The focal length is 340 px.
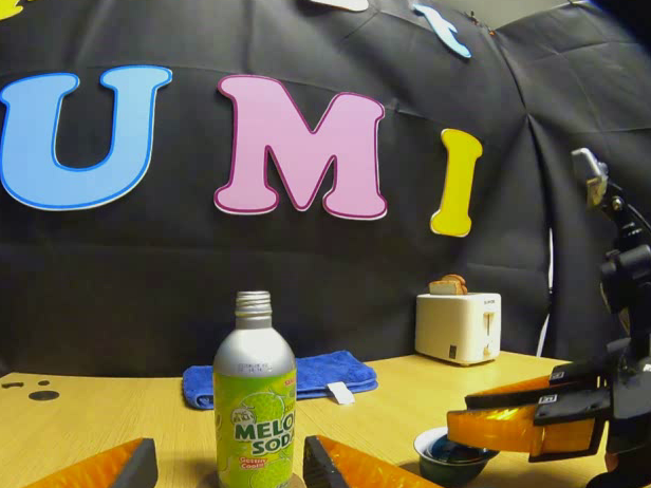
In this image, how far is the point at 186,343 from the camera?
0.44 meters

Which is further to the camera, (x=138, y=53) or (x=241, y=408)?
(x=138, y=53)

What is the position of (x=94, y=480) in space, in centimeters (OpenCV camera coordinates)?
(-6.8, 8.6, 6.3)

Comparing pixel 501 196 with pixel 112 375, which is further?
pixel 501 196

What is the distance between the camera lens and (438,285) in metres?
0.68

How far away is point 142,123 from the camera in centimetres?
39.5

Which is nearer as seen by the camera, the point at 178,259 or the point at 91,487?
the point at 91,487

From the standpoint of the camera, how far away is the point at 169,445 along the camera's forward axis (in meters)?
0.24

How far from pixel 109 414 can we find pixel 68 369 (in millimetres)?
152

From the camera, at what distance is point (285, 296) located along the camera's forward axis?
1.683 feet

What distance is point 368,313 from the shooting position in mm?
599

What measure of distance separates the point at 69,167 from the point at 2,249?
165 mm

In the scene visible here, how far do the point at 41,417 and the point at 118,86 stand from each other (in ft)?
1.72

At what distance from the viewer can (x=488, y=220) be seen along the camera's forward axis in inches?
29.39

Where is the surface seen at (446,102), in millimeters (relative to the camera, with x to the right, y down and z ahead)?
(308, -376, 704)

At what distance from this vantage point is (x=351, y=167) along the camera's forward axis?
0.55 meters

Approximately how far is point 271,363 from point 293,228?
13.57 inches
